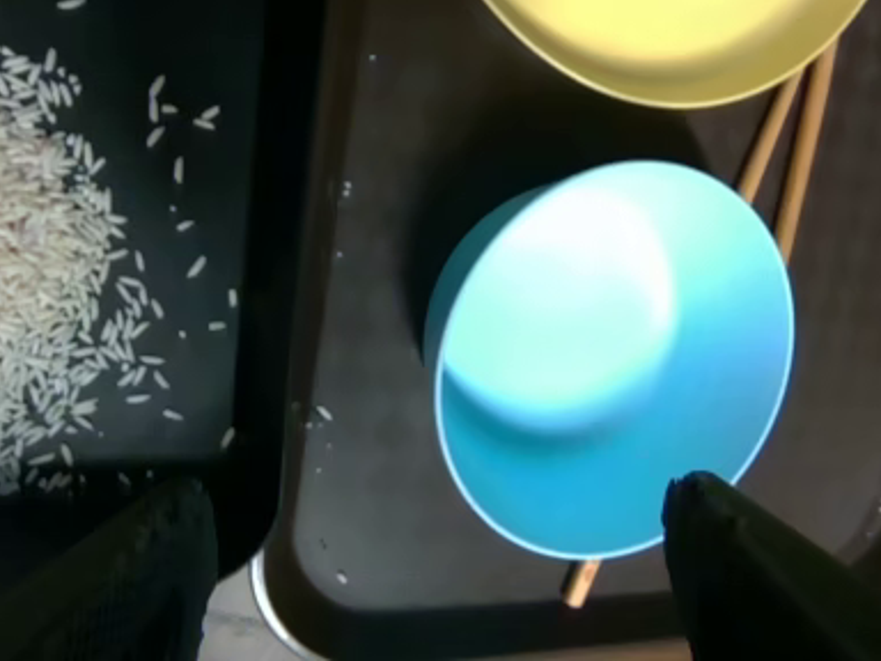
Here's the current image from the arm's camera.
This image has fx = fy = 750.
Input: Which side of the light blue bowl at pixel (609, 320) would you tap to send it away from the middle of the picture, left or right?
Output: Left.
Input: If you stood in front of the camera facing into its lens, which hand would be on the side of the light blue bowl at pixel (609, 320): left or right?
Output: Left.
